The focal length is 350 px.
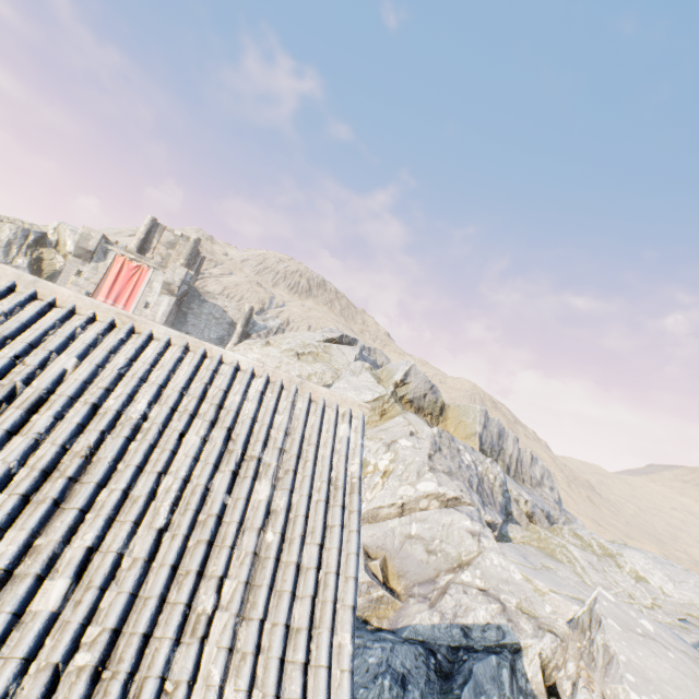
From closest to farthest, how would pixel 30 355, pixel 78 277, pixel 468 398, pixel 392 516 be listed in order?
pixel 30 355
pixel 392 516
pixel 78 277
pixel 468 398

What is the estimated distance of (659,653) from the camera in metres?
7.51

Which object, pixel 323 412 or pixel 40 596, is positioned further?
pixel 323 412

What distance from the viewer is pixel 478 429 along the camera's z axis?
25.4 m

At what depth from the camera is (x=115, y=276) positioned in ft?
103

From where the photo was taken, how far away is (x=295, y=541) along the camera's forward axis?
304cm

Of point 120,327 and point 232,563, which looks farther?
point 120,327

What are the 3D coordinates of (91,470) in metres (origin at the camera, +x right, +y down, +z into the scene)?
(-2.03, 0.95, 2.75)

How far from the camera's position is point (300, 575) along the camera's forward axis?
2.93 metres

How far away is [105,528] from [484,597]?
10.4 metres

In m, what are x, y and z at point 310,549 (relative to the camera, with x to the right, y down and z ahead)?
(-0.34, 1.77, 3.08)

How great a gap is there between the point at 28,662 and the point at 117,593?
468 millimetres

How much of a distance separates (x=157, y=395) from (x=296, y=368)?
97.1ft

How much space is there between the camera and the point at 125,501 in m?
2.71

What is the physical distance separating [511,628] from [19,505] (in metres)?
10.7

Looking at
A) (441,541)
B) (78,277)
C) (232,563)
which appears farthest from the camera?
(78,277)

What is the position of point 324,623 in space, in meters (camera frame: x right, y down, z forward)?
(-0.19, 2.15, 2.75)

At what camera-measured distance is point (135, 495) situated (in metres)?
2.77

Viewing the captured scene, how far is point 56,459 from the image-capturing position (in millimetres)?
2672

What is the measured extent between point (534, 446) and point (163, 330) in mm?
79294

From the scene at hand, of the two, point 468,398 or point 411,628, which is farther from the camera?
point 468,398

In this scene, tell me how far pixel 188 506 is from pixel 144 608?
2.27ft

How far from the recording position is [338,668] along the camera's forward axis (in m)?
2.62
